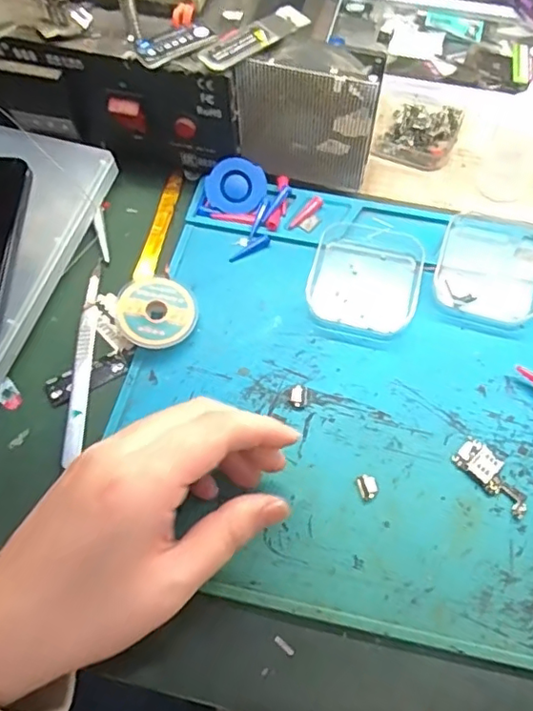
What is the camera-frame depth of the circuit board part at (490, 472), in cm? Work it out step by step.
Edges: (457, 450), (527, 509)
True size across the view ≈ 4.7 cm
Apparent size = sqrt((527 - 457)^2 + (509 - 450)^2) = 92 px
Focal length ≈ 570 px
Distance = focal length * true size / apparent size = 570 * 4.7 / 92 = 29.1 cm
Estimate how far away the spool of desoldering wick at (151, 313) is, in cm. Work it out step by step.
Edges: (115, 312), (197, 312)
True size across the view ≈ 4.8 cm
Apparent size = 197 - 115 = 82 px
Distance = focal length * true size / apparent size = 570 * 4.8 / 82 = 33.4 cm
